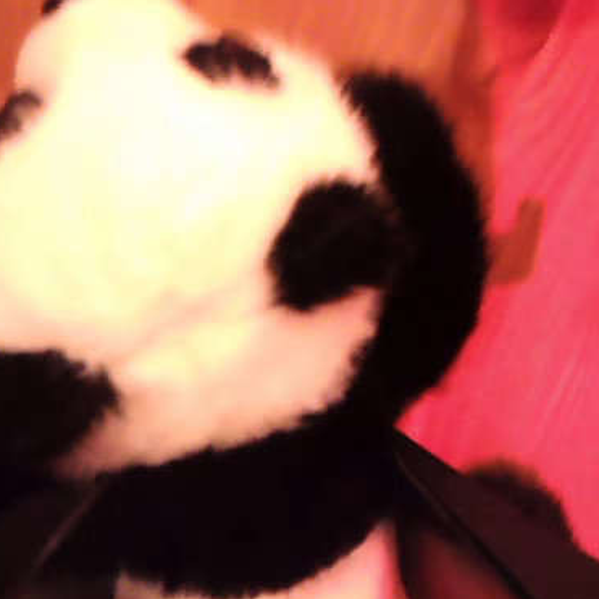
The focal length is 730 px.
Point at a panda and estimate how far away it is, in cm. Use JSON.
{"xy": [159, 233], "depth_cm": 9.3}
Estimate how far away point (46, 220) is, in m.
0.094
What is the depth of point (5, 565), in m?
0.085
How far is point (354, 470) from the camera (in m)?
0.111
